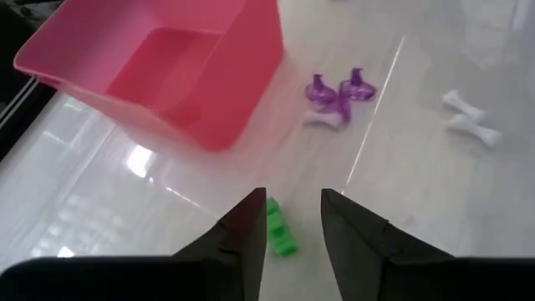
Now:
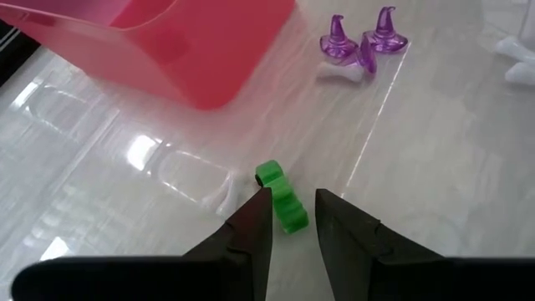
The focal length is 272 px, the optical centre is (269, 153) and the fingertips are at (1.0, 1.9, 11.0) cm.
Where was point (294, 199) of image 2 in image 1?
[287, 231]
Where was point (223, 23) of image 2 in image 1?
[226, 88]
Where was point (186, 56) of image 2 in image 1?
[199, 120]
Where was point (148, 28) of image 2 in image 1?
[172, 108]
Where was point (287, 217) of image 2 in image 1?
[280, 247]
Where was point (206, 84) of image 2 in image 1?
[214, 135]
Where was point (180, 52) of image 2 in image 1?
[194, 118]
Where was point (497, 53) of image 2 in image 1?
[445, 103]
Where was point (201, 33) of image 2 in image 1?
[210, 102]
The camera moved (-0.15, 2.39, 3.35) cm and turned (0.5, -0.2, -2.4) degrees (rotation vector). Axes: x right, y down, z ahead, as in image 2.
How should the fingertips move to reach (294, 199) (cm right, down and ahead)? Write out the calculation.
In image 1: (287, 231)
Lens distortion: small
Without the rotation = (287, 231) rotated by (-0.5, 0.2, 2.4) degrees = (285, 234)
Disparity in y = 234 - 199 = 35 px
Pixels from centre = 234 - 153 = 81 px
Depth = (focal length * move down - pixels from centre * move ahead) / disparity = (272 * 2.39 - 81 * 3.35) / 35 = (650.08 - 271.35) / 35 = 378.73 / 35 = 10.8 cm
Right of the camera = (x - centre x) * depth / focal length = (294 - 269) * 10.8 / 272 = 1.0 cm
Down from the camera = (y - centre y) * depth / focal length = (199 - 153) * 10.8 / 272 = 1.8 cm
From the fingertips = (right, down, depth) - fingertips = (1.0, 1.8, 10.8) - (1.0, 1.9, 11.0) = (0.0, -0.1, -0.2) cm
Between the fingers? yes
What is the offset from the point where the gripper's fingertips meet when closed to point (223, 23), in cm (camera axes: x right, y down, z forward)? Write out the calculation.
In image 1: (226, 88)
Lens distortion: small
Without the rotation = (226, 88) rotated by (-0.5, 0.2, 2.4) degrees = (230, 89)
Disparity in y = 89 - 23 = 66 px
Pixels from centre = 89 - 153 = -64 px
Depth = (focal length * move down - pixels from centre * move ahead) / disparity = (272 * 2.39 - (-64) * 3.35) / 66 = (650.08 - (-214.4)) / 66 = 864.48 / 66 = 13.1 cm
Right of the camera = (x - centre x) * depth / focal length = (223 - 269) * 13.1 / 272 = -2.2 cm
Down from the camera = (y - centre y) * depth / focal length = (23 - 153) * 13.1 / 272 = -6.3 cm
From the fingertips = (right, down, depth) - fingertips = (-2.2, -6.3, 13.1) - (1.0, 1.9, 11.0) = (-3.2, -8.2, 2.1) cm
Between the fingers? no
